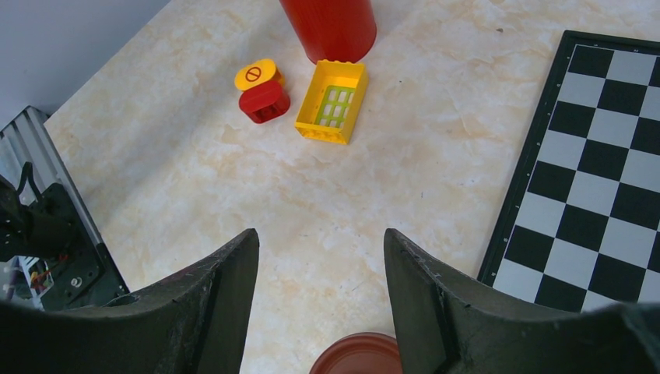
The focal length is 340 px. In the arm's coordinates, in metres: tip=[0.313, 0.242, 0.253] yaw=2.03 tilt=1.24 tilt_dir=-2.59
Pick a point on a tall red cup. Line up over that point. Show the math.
Tall red cup: at (333, 23)
Spot straight below the gripper: (381, 283)
Offset right in the image: about -0.031 m
Offset up in the image: about 0.284 m
Image right, in the arm's axes = (cos(yaw), sin(yaw)) = (cos(2.03), sin(2.03)) = (-0.443, 0.896)
Image up, in the arm's axes = (-sin(yaw), cos(yaw)) = (-0.896, -0.443)
Move = offset right * image right + offset up * image up = -0.031 * (-0.443, 0.896) + 0.284 * (-0.896, -0.443) = (-0.241, -0.154) m
Goal = tip + move = (0.313, 0.242) + (-0.241, -0.154) = (0.072, 0.088) m
Distance to move = sqrt((-0.241)^2 + (-0.154)^2) = 0.286 m
Lined up before the move (within 0.02 m)? 0.286 >= 0.02, so no
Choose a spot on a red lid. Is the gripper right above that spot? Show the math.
Red lid: at (363, 354)
Spot straight below the gripper: (381, 283)
Offset right in the image: about -0.012 m
Offset up in the image: about -0.064 m
Image right, in the arm's axes = (cos(yaw), sin(yaw)) = (cos(2.03), sin(2.03)) = (-0.443, 0.896)
Image up, in the arm's axes = (-sin(yaw), cos(yaw)) = (-0.896, -0.443)
Move = offset right * image right + offset up * image up = -0.012 * (-0.443, 0.896) + (-0.064) * (-0.896, -0.443) = (0.063, 0.018) m
Goal = tip + move = (0.313, 0.242) + (0.063, 0.018) = (0.376, 0.260) m
Distance to move = sqrt(0.063^2 + 0.018^2) = 0.066 m
Lined up (within 0.02 m)? 0.066 >= 0.02, so no
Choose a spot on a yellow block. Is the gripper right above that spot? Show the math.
Yellow block: at (260, 72)
Spot straight below the gripper: (381, 283)
Offset right in the image: about -0.145 m
Offset up in the image: about 0.277 m
Image right, in the arm's axes = (cos(yaw), sin(yaw)) = (cos(2.03), sin(2.03)) = (-0.443, 0.896)
Image up, in the arm's axes = (-sin(yaw), cos(yaw)) = (-0.896, -0.443)
Move = offset right * image right + offset up * image up = -0.145 * (-0.443, 0.896) + 0.277 * (-0.896, -0.443) = (-0.184, -0.253) m
Goal = tip + move = (0.313, 0.242) + (-0.184, -0.253) = (0.129, -0.011) m
Distance to move = sqrt((-0.184)^2 + (-0.253)^2) = 0.313 m
Lined up (within 0.02 m)? 0.313 >= 0.02, so no
